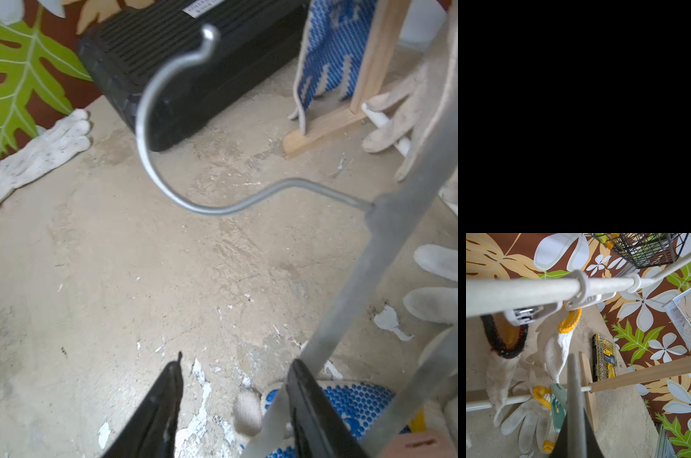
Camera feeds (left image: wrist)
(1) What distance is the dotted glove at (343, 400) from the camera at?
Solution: 19.1 cm
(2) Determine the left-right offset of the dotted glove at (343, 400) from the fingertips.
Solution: Right by 8.2 cm
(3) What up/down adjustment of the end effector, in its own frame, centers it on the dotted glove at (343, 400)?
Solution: Down by 10.4 cm
